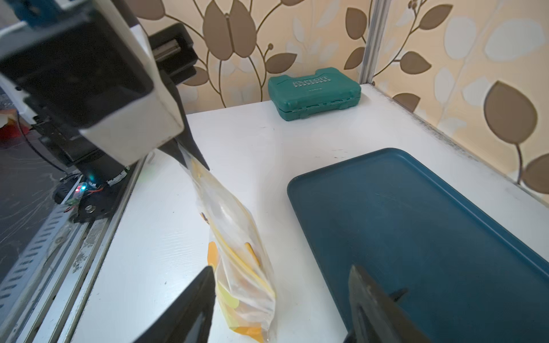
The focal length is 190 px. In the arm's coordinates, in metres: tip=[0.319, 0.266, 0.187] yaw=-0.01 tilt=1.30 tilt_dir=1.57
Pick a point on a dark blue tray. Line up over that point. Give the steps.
Dark blue tray: at (382, 216)
Spot straight below the gripper: (286, 342)
Error right in the image ≈ 0.155 m
Error up in the image ≈ 0.145 m
Image right, in the arm's axes = (cos(yaw), sin(yaw)) = (cos(-0.01), sin(-0.01)) = (1.000, -0.010)
Image up, in the arm's axes = (-sin(yaw), cos(yaw)) = (0.010, 1.000)
Move = error right · image right + error up · image up = 0.155 · (1.000, -0.010) + 0.145 · (0.010, 1.000) = (0.156, 0.143) m
Target = tip + move = (0.319, 0.266) + (0.156, 0.143) = (0.475, 0.409) m
Length of the move = √(0.156² + 0.143²) = 0.212 m
Lined up before the move (within 0.02 m)? 0.212 ≥ 0.02, so no
